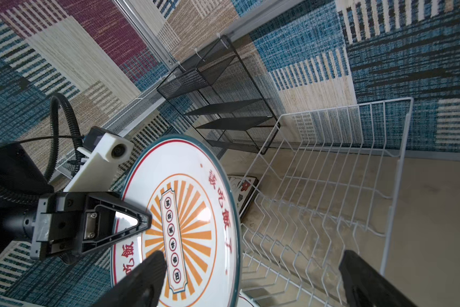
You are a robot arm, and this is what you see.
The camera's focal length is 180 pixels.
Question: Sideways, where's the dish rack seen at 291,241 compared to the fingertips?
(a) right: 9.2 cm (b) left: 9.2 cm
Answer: a

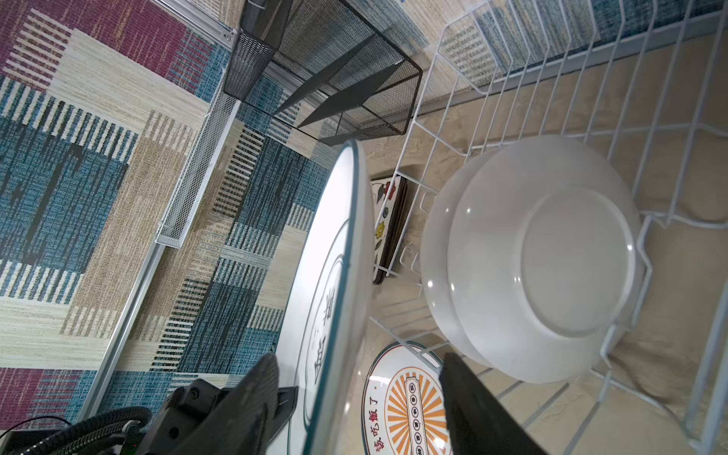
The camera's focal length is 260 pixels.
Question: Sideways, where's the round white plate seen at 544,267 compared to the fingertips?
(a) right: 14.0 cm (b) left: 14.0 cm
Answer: a

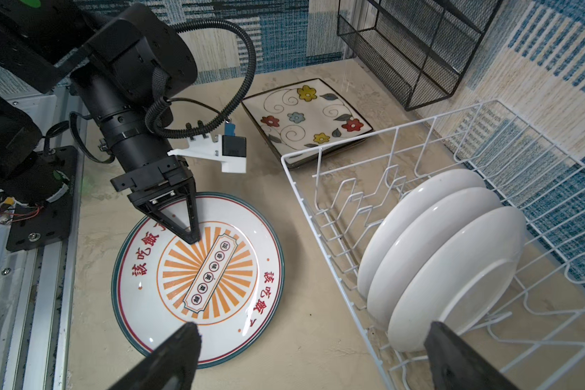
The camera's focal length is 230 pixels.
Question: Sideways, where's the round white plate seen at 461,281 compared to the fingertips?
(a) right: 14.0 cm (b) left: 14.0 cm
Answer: a

